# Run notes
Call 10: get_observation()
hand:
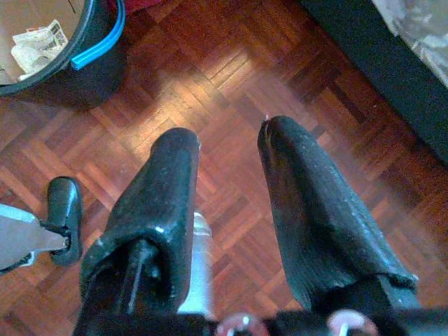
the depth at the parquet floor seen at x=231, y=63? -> 66.5 centimetres.
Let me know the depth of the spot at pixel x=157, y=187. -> 6.1 centimetres.
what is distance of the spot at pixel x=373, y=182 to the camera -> 71.3 centimetres.
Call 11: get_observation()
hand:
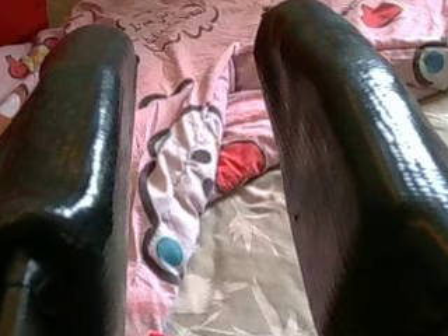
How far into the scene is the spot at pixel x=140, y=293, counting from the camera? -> 49.8 centimetres.
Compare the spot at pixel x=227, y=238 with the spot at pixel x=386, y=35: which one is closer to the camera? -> The spot at pixel x=227, y=238.
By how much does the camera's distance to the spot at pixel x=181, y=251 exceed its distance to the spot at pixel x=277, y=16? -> 44.6 centimetres.
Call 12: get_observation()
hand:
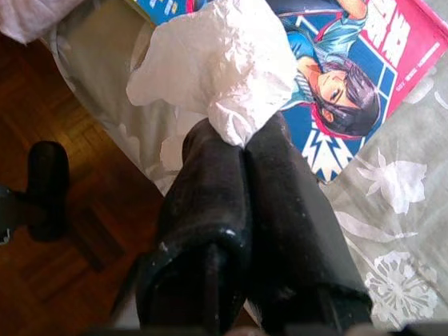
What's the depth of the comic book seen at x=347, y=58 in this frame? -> 21.1 centimetres.
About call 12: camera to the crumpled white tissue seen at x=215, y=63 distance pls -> 7.9 centimetres.
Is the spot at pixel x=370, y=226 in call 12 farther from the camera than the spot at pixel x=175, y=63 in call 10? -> No.
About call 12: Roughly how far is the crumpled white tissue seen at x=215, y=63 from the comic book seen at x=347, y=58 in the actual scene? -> 16.4 centimetres.
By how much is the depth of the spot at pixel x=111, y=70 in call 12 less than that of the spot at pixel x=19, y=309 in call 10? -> 39.4 centimetres.
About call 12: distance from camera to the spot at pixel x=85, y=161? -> 70.9 centimetres.
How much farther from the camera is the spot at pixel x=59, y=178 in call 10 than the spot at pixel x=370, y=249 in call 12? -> 37.5 centimetres.
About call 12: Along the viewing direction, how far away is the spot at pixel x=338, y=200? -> 23.6 centimetres.
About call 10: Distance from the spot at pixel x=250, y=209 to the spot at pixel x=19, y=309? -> 58.2 centimetres.
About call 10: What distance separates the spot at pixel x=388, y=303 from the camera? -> 6.0 centimetres.
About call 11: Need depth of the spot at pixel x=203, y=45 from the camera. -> 79.6 centimetres.
